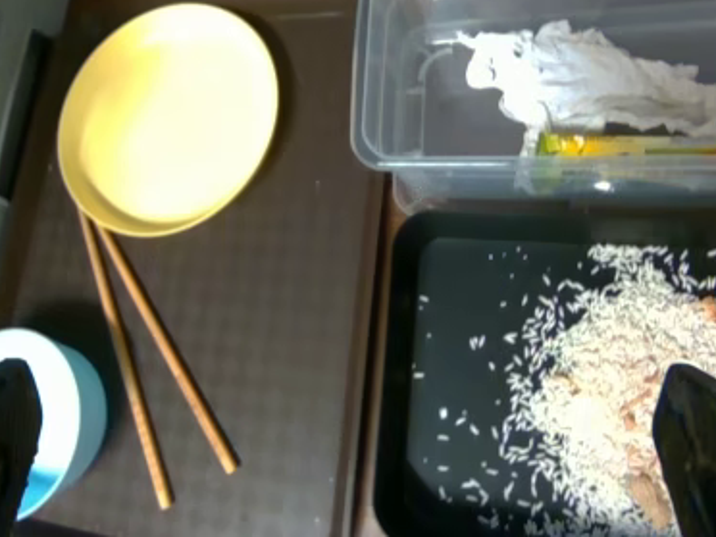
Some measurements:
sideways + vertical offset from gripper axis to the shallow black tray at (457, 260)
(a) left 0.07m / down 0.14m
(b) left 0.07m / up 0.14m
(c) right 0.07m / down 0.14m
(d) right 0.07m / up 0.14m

c

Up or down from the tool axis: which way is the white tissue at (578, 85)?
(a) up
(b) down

b

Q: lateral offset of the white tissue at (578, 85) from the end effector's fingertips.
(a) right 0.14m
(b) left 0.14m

a

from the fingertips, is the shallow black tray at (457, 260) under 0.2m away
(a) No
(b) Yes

a

